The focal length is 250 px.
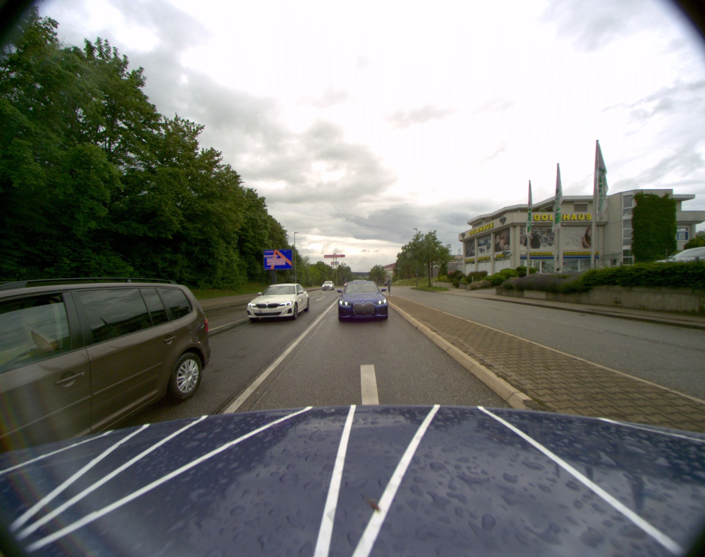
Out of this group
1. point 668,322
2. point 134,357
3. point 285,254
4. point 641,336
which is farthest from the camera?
point 285,254

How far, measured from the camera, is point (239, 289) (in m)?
31.7

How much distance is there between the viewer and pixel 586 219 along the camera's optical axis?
113 ft

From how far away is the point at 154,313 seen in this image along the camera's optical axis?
3.04 m

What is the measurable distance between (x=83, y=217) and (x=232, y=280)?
17647 millimetres

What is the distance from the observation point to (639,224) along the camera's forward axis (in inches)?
1257

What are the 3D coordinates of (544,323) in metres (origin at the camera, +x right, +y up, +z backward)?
(6.59, -1.46, -8.56)

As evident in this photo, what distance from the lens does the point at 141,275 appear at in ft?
62.9

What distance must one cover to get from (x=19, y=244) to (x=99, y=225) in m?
3.32

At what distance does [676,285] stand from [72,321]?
17208mm

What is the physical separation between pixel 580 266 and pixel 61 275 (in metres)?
54.0

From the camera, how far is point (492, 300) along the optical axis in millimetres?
17981

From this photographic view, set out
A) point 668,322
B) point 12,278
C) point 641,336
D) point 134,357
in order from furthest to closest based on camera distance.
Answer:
point 12,278 > point 668,322 > point 641,336 > point 134,357

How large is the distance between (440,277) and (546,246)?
17.7 meters

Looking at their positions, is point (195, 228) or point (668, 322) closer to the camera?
point (668, 322)

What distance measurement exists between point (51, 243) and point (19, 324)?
19.0m

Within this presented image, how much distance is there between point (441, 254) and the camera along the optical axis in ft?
126

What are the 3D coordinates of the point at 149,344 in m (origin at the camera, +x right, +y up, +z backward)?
(-2.32, -0.72, -2.81)

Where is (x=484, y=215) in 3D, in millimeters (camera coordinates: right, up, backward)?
(23392, 11766, -44494)

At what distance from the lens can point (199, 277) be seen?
24.2 metres

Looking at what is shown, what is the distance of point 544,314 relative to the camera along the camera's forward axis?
1105 cm

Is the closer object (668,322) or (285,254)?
(668,322)

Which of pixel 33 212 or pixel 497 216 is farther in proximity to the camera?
pixel 497 216
